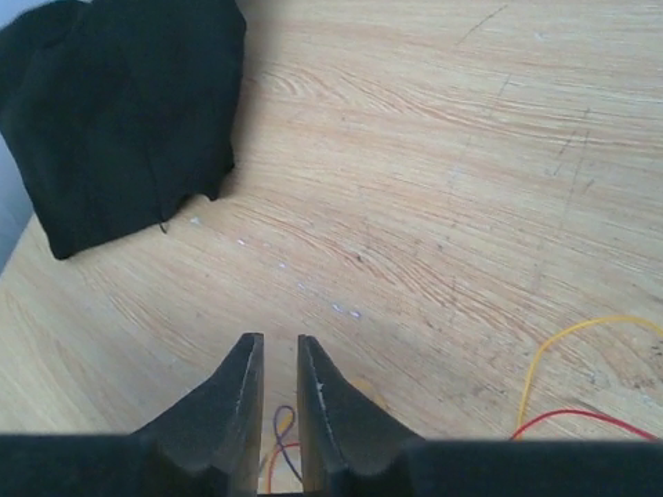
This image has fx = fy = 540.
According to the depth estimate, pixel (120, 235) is 54.1 cm from the camera.
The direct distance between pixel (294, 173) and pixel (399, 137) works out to 9.4 cm.
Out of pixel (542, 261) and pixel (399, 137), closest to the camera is pixel (542, 261).
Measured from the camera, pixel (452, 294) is 34.9 cm away.
